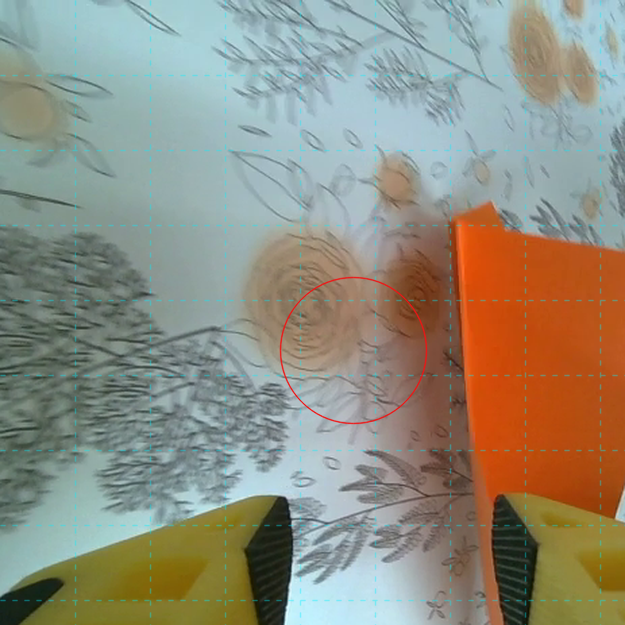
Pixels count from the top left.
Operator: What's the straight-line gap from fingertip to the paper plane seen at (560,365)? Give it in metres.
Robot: 0.09 m.
